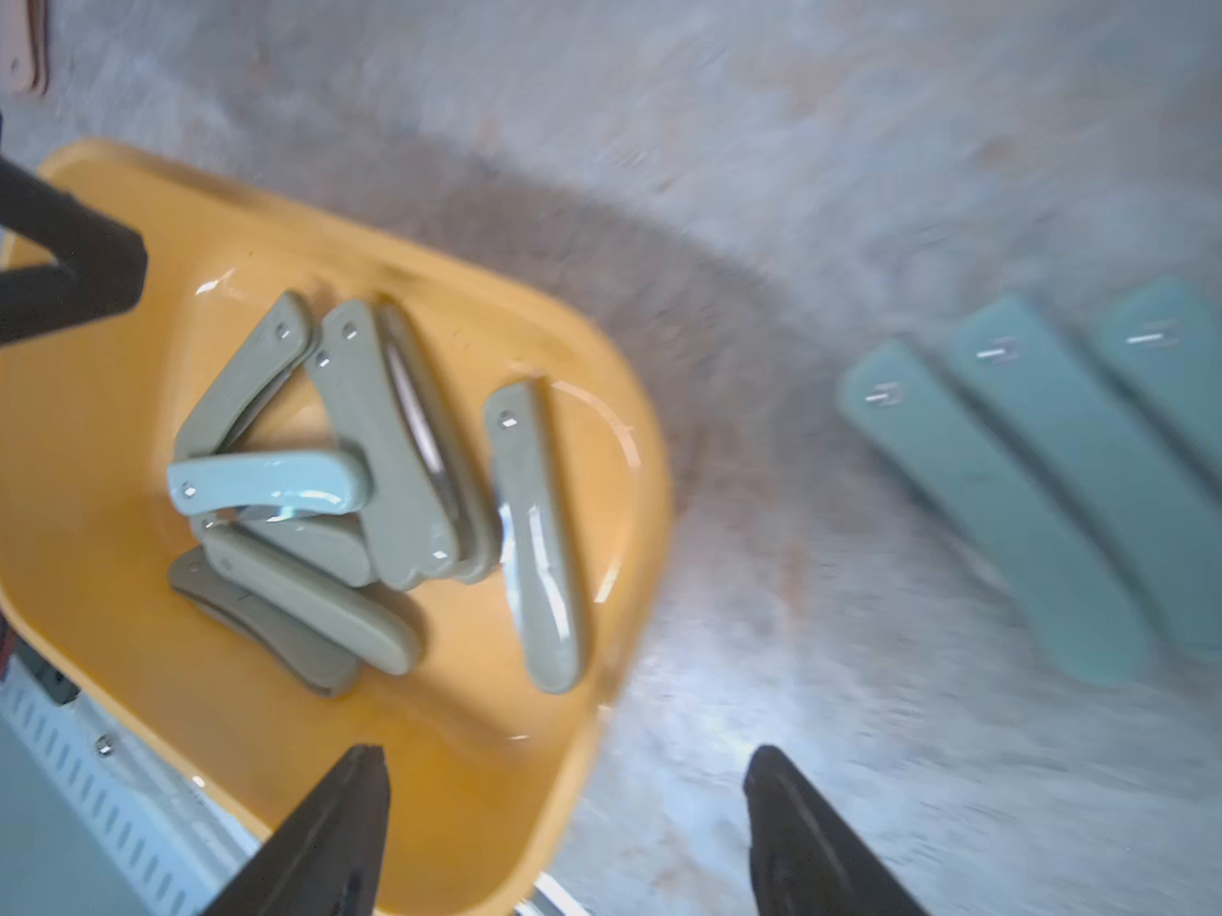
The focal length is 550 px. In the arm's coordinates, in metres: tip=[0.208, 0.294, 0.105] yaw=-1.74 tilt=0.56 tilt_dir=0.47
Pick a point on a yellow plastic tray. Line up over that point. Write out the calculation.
Yellow plastic tray: pixel (86, 394)
Spot straight below the gripper: (668, 603)
Gap right in the image ≈ -0.230 m
Gap up in the image ≈ 0.068 m
Image right, in the arm's axes = (cos(yaw), sin(yaw)) = (cos(-1.74), sin(-1.74)) = (-0.168, -0.986)
Image up, in the arm's axes = (-sin(yaw), cos(yaw)) = (0.986, -0.168)
Move = gap right * image right + gap up * image up = -0.230 * (-0.168, -0.986) + 0.068 * (0.986, -0.168) = (0.106, 0.215) m
Goal = tip + move = (0.208, 0.294) + (0.106, 0.215) = (0.314, 0.509) m
Length of the move = sqrt(0.106^2 + 0.215^2) = 0.240 m
Already lined up (within 0.02 m)? 0.240 >= 0.02, so no
